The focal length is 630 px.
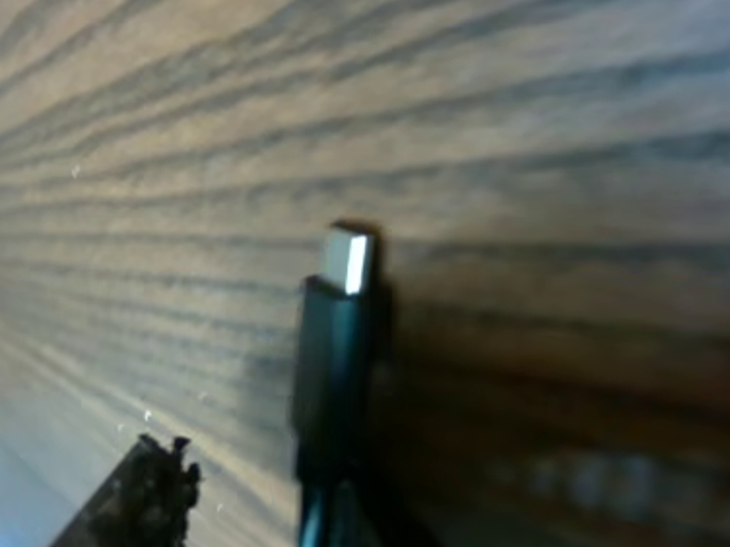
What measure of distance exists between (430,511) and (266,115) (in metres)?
0.060

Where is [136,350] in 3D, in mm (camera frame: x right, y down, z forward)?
(-50, 17, 134)

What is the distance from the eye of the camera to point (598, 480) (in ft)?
0.243

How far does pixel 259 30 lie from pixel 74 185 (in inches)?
2.62

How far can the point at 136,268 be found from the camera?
12.0cm

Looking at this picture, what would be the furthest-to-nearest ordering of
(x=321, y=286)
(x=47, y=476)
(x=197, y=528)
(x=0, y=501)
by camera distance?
(x=0, y=501) > (x=47, y=476) > (x=197, y=528) > (x=321, y=286)

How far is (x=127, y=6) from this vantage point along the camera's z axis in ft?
0.297

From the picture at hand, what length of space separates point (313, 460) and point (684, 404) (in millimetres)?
48

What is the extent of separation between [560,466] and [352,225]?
0.037m

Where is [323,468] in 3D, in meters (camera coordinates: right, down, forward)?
(-0.006, 0.027, 0.090)

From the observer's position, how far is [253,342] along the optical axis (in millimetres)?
105

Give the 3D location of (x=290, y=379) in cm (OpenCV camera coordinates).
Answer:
(-1.2, 1.7, 10.2)

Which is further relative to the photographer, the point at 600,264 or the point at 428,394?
the point at 428,394

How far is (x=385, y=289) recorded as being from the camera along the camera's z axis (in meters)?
0.081

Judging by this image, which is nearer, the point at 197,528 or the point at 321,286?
the point at 321,286

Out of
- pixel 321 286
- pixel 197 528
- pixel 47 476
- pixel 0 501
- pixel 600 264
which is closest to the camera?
pixel 600 264

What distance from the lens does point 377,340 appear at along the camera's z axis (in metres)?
0.086

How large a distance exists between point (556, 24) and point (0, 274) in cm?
17.1

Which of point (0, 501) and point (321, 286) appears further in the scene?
point (0, 501)

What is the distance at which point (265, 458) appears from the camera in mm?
117

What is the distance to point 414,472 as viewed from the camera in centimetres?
9.2

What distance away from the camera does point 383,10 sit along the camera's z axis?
0.218 ft
